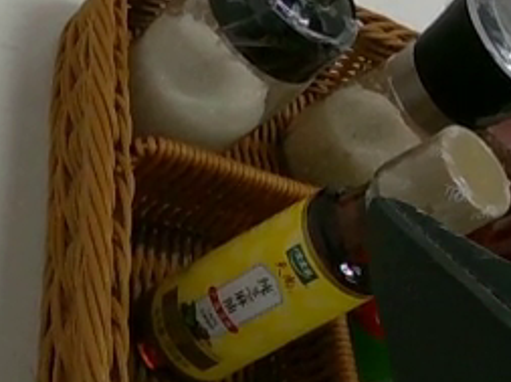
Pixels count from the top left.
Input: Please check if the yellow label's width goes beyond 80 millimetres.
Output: nope
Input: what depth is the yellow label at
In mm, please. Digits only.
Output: 255
